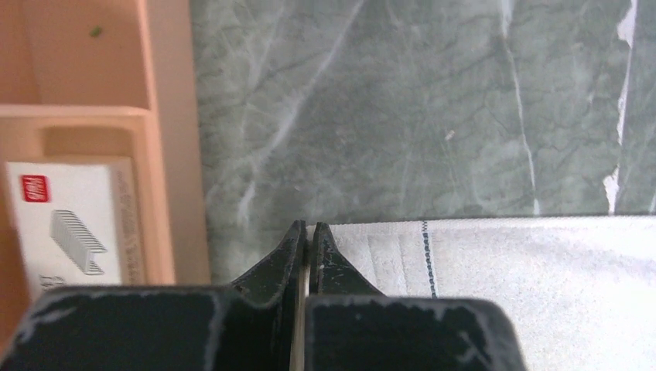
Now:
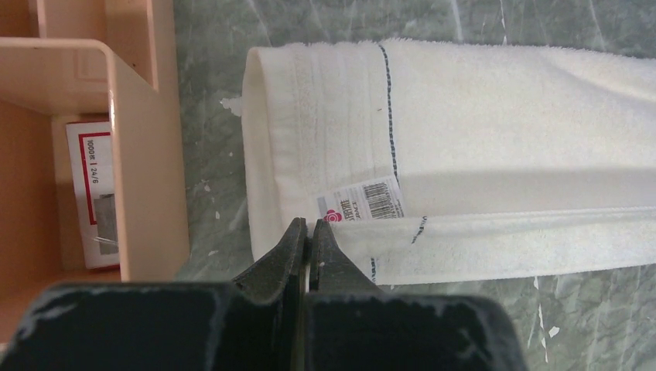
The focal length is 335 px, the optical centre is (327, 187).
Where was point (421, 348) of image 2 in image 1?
on the gripper
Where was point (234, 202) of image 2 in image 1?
out of view
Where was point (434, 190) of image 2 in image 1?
out of view
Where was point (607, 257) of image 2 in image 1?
out of view
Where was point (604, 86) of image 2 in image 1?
out of view
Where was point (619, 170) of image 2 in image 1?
out of view
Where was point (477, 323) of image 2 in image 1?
on the gripper
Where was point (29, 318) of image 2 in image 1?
on the gripper
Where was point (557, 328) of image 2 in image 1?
out of view
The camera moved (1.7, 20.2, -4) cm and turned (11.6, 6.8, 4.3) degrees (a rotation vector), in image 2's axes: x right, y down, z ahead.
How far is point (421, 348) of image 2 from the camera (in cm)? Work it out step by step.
Match in image 1: it moves with the camera, so can't triangulate
Estimated depth ≈ 3.0 cm
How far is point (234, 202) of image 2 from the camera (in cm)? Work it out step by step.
Match in image 1: out of view, so can't triangulate
Estimated depth ≈ 18.6 cm
